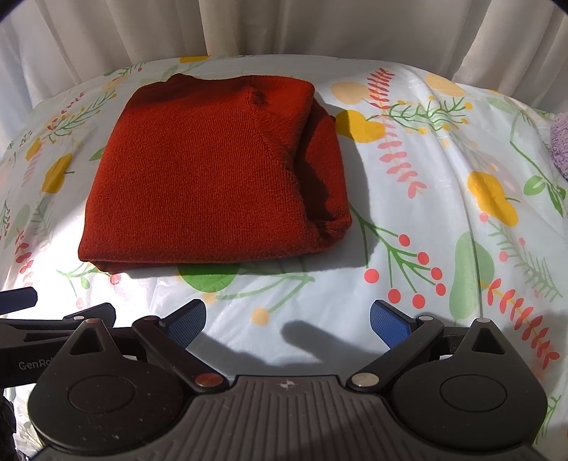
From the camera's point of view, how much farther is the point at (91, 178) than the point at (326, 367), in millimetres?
101
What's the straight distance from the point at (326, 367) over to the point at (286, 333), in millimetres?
41
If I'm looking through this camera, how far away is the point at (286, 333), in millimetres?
201
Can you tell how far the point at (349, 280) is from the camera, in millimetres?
215
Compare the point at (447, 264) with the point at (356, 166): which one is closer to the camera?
point at (447, 264)
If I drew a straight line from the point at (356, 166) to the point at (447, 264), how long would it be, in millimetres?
134
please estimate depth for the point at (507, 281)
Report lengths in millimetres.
197
